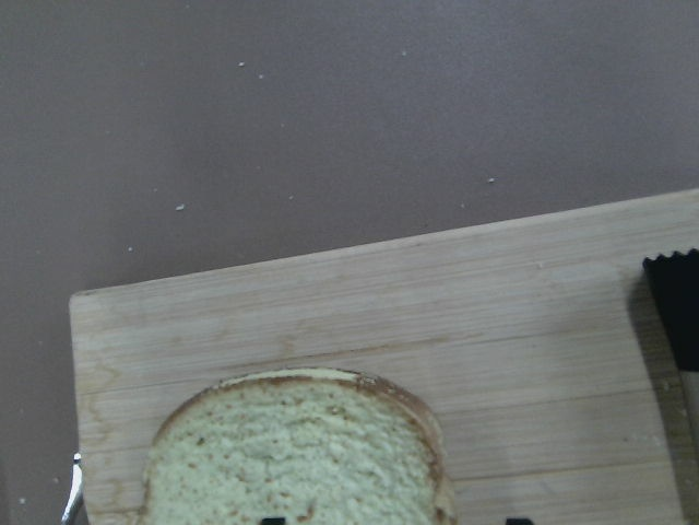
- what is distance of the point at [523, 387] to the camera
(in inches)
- Maybe 7 in.
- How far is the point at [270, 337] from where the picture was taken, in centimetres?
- It's 19 cm away.
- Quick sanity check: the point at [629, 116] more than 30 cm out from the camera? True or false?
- false
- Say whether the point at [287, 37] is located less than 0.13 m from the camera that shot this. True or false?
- false
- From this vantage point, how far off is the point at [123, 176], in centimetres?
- The point at [123, 176] sits about 23 cm away.
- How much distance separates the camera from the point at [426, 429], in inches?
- Maybe 6 in.
